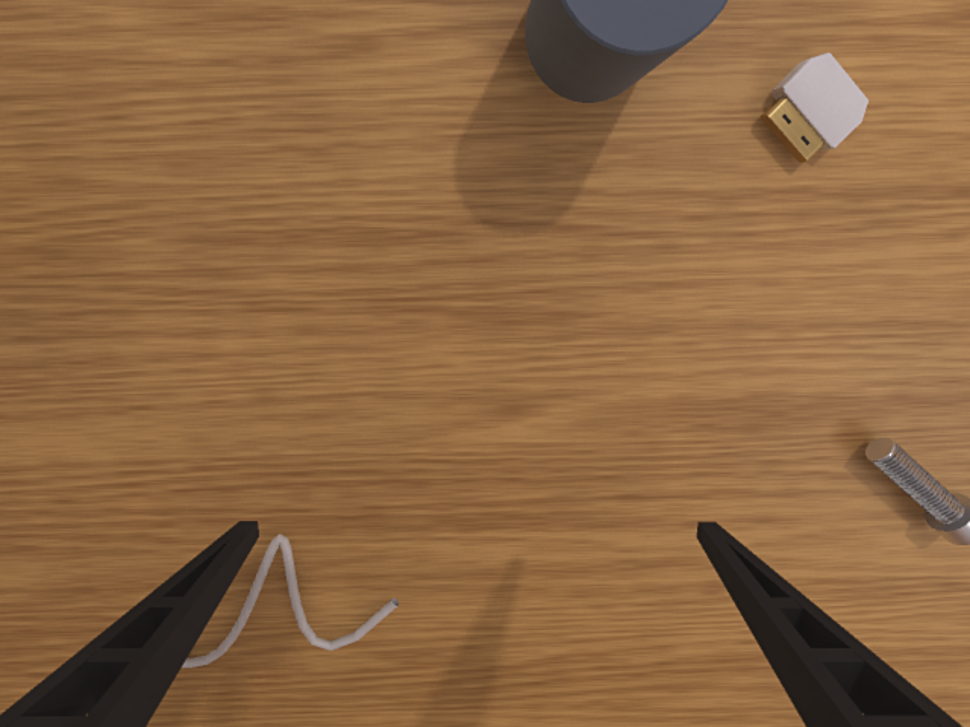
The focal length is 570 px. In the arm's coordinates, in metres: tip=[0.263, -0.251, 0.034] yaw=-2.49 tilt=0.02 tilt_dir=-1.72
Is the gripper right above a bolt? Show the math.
Bolt: pixel (923, 489)
Spot straight below the gripper: (476, 394)
Gap right in the picture ≈ 0.180 m
Gap up in the picture ≈ -0.036 m
Picture right, in the arm's axes = (cos(yaw), sin(yaw)) = (cos(-2.49), sin(-2.49)) = (-0.795, -0.606)
Picture up, in the arm's axes = (-sin(yaw), cos(yaw)) = (0.606, -0.795)
Move = gap right × picture right + gap up × picture up = 0.180 × (-0.795, -0.606) + (-0.036) × (0.606, -0.795) = (-0.165, -0.080) m
New position = tip + move = (0.263, -0.251) + (-0.165, -0.080) = (0.098, -0.331) m
Length of the move = √((-0.165)² + (-0.080)²) = 0.183 m
Lined up (within 0.02 m)? 0.183 ≥ 0.02, so no
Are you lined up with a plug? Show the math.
Plug: pixel (814, 106)
Spot straight below the gripper: (476, 394)
Gap right in the picture ≈ 0.116 m
Gap up in the picture ≈ 0.108 m
Picture right, in the arm's axes = (cos(yaw), sin(yaw)) = (cos(-2.49), sin(-2.49)) = (-0.795, -0.606)
Picture up, in the arm's axes = (-sin(yaw), cos(yaw)) = (0.606, -0.795)
Move = gap right × picture right + gap up × picture up = 0.116 × (-0.795, -0.606) + 0.108 × (0.606, -0.795) = (-0.027, -0.156) m
New position = tip + move = (0.263, -0.251) + (-0.027, -0.156) = (0.236, -0.407) m
Length of the move = √((-0.027)² + (-0.156)²) = 0.158 m
Lined up (within 0.02 m)? 0.158 ≥ 0.02, so no
